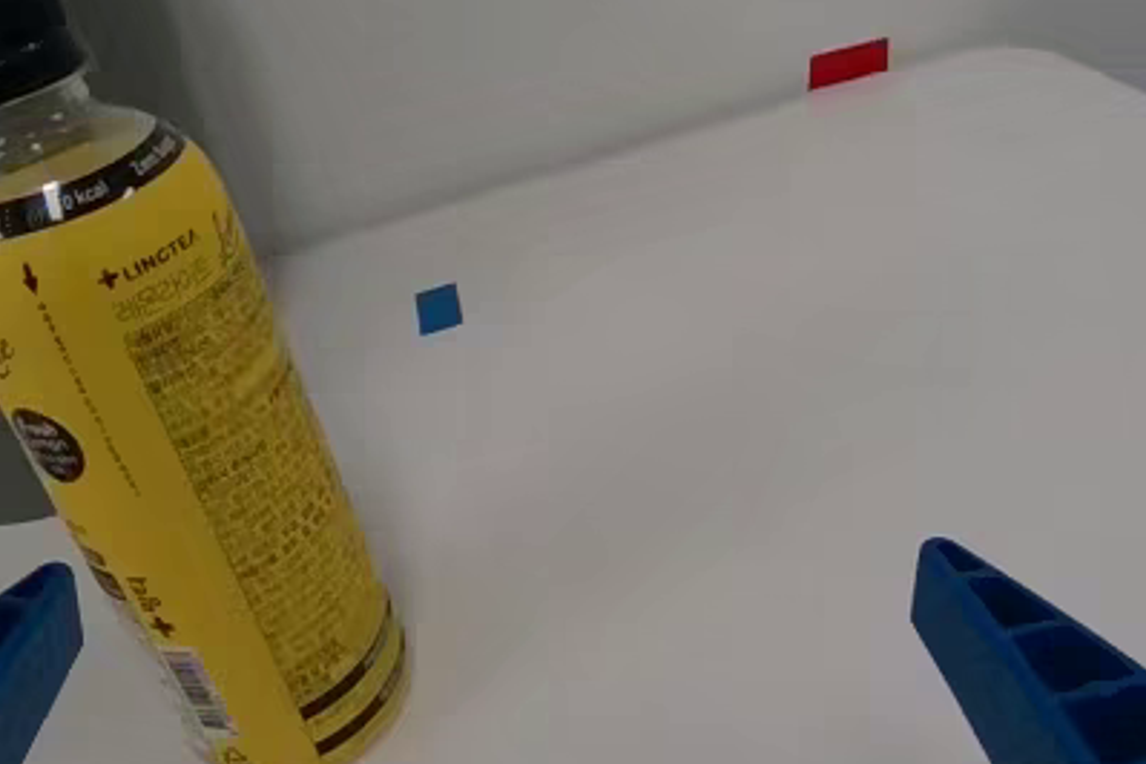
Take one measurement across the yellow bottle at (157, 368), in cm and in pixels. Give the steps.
Actual span ≈ 5.9 cm
Opposite edges: (18, 438), (272, 311)
Span in pixels = √((272 − 18)² + (438 − 311)²) = 284 px
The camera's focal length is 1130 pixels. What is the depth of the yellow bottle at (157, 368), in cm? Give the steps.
Distance from the camera = focal length × actual span / span in pixels = 1130 × 5.9 / 284 = 23.5 cm
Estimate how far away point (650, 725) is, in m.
0.278
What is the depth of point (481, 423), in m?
0.406
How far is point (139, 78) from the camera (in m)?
0.392
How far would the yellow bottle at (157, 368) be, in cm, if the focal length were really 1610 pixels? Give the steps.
Distance from the camera = focal length × actual span / span in pixels = 1610 × 5.9 / 284 = 33.4 cm
